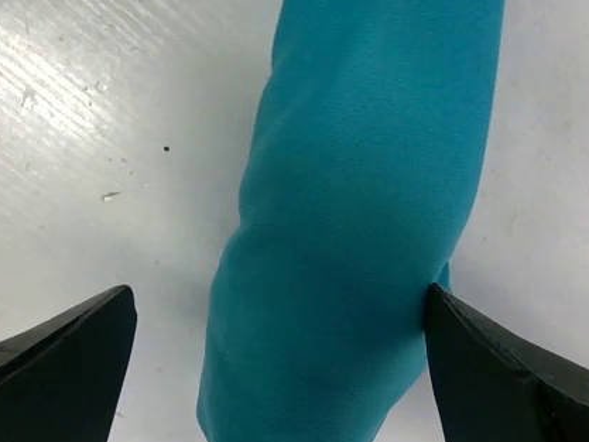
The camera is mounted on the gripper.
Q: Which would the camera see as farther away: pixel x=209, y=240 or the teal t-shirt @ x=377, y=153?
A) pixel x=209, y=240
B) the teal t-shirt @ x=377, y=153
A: A)
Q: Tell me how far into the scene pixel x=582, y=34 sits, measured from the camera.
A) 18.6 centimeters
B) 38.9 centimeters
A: A)
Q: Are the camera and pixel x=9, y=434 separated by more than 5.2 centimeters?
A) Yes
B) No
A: A)
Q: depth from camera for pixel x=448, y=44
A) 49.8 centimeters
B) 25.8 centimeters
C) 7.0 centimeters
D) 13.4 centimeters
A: D)
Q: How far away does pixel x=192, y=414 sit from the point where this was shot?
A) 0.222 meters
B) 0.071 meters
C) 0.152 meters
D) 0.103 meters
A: A)
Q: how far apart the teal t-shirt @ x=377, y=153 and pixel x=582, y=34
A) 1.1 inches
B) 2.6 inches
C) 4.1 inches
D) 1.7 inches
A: C)
